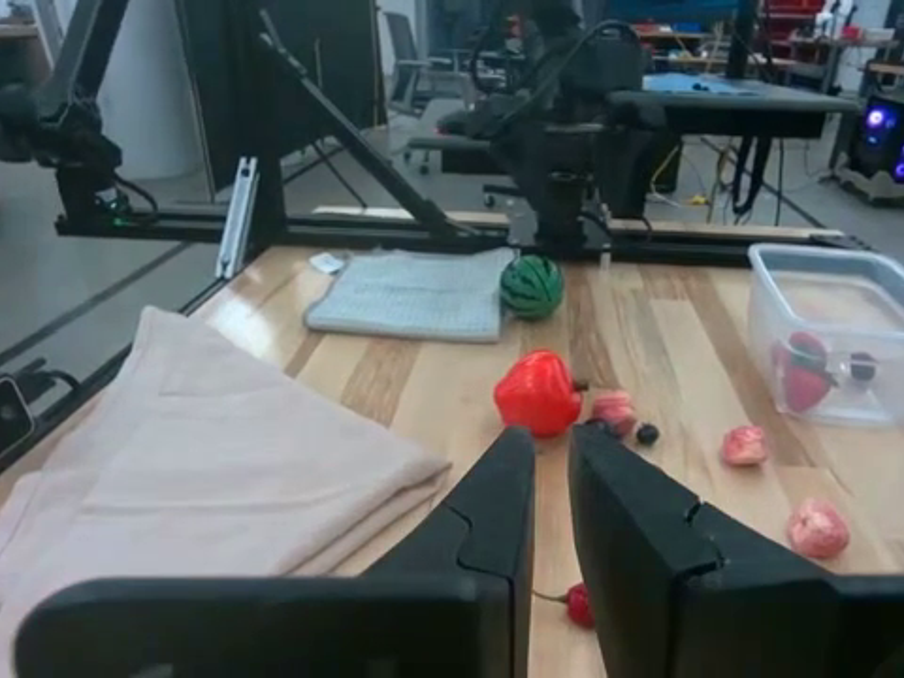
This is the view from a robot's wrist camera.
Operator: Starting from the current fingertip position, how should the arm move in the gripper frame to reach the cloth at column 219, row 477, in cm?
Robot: 17.7 centimetres left / 15.1 centimetres down / 22.1 centimetres forward
